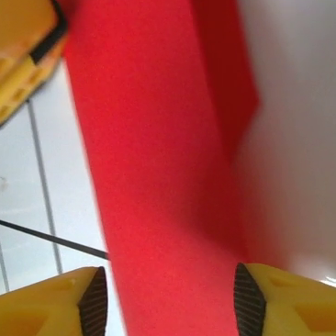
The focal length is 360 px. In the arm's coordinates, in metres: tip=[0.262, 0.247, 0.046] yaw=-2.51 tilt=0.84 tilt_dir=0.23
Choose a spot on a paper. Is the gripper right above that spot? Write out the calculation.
Paper: at (145, 137)
Spot straight below the gripper: (227, 253)
Gap right in the picture ≈ -0.033 m
Gap up in the picture ≈ 0.033 m
Picture right, in the arm's axes = (cos(yaw), sin(yaw)) = (cos(-2.51), sin(-2.51)) = (-0.807, -0.590)
Picture up, in the arm's axes = (-sin(yaw), cos(yaw)) = (0.590, -0.807)
Move = gap right × picture right + gap up × picture up = -0.033 × (-0.807, -0.590) + 0.033 × (0.590, -0.807) = (0.046, -0.007) m
Target = tip + move = (0.262, 0.247) + (0.046, -0.007) = (0.308, 0.240) m
Distance to move = √(0.046² + (-0.007)²) = 0.047 m
Lined up (within 0.02 m)? 0.047 ≥ 0.02, so no
